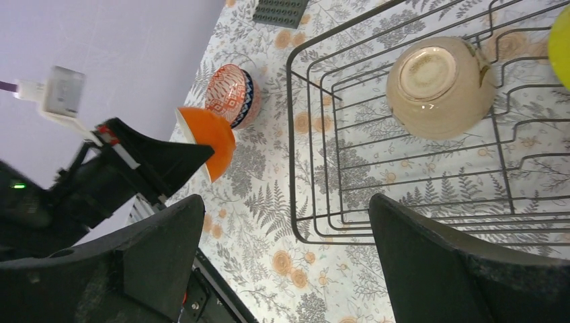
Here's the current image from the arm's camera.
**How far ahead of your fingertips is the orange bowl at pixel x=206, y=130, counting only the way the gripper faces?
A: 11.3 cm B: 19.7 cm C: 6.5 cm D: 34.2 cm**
B

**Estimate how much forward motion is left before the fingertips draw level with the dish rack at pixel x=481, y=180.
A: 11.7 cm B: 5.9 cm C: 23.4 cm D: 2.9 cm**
A

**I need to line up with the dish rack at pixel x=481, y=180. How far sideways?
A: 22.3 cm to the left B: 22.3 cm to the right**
B

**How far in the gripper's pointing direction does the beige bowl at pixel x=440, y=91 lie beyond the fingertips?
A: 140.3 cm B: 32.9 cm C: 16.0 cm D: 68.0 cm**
C

